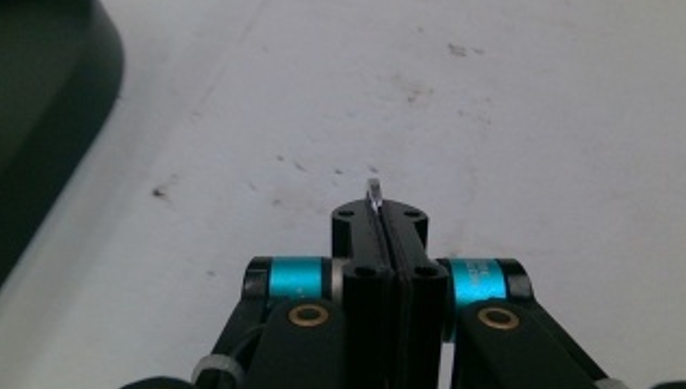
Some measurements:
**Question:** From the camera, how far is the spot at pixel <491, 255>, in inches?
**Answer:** 6.8

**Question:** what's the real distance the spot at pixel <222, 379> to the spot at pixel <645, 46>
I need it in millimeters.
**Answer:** 232

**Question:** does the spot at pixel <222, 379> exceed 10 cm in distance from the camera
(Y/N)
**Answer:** N

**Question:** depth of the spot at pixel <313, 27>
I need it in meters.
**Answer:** 0.231

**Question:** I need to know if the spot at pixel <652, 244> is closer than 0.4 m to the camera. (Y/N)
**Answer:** Y

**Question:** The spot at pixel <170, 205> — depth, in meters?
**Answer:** 0.189

